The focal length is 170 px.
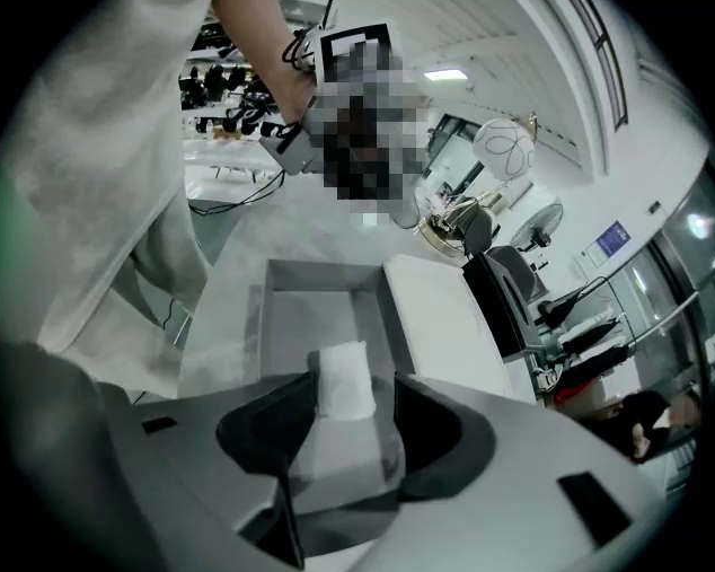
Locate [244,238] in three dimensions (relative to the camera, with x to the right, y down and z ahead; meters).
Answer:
(-0.159, -0.068, 0.210)

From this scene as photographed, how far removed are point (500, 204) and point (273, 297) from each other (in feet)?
9.88

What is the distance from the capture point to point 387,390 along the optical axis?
16.2 centimetres

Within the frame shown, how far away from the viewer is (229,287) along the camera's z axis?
0.17 meters

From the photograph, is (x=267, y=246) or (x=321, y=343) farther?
(x=267, y=246)

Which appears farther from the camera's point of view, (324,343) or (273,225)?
(273,225)

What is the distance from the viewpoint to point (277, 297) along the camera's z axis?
0.596 ft

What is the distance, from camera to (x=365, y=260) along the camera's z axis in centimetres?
28.6

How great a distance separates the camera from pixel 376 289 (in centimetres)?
22.6

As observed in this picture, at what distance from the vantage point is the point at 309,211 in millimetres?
298

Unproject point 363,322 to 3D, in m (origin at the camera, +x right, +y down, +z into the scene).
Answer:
(0.007, 0.043, 0.201)

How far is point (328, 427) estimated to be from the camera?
125 mm

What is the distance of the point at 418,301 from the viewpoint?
16.6 cm

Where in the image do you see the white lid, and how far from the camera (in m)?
(448,326), 0.165 m

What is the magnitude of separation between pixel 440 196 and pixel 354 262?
181.01 inches

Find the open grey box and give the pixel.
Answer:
(317, 295)

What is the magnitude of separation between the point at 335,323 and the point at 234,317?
10.9 cm

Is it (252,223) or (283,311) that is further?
(252,223)

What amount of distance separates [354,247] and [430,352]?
0.21m
